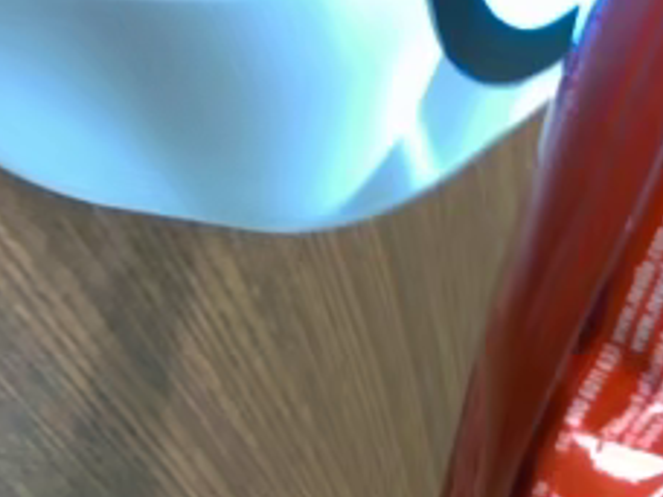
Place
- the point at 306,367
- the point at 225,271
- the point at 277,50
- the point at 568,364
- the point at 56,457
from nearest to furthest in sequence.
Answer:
the point at 568,364 → the point at 277,50 → the point at 56,457 → the point at 225,271 → the point at 306,367

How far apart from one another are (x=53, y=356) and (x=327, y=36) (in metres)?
0.090

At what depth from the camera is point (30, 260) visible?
148 millimetres

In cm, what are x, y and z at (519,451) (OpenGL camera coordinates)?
(1.4, -1.5, -7.0)

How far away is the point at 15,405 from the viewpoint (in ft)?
0.504

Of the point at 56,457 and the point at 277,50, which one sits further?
the point at 56,457

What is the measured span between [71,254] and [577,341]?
0.347 ft

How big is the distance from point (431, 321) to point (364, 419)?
0.122 feet

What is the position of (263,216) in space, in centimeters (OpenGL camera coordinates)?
(-0.7, 0.3, -10.5)

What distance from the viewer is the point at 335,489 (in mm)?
255

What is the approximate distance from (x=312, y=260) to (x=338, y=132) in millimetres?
117

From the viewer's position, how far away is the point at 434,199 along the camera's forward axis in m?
0.253

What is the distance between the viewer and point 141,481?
0.185m

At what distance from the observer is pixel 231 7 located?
0.085m

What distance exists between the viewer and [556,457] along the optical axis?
0.220 ft

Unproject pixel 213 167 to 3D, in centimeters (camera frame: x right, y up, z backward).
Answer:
(-1.2, 0.8, -10.1)

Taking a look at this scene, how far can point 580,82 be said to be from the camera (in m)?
0.076

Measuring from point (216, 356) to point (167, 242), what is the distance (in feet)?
0.101

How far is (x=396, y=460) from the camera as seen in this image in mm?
283

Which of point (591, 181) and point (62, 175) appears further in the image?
point (62, 175)

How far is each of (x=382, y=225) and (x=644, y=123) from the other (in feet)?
0.555

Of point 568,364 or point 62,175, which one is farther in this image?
point 62,175

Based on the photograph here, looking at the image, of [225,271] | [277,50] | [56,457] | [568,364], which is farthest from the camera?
[225,271]
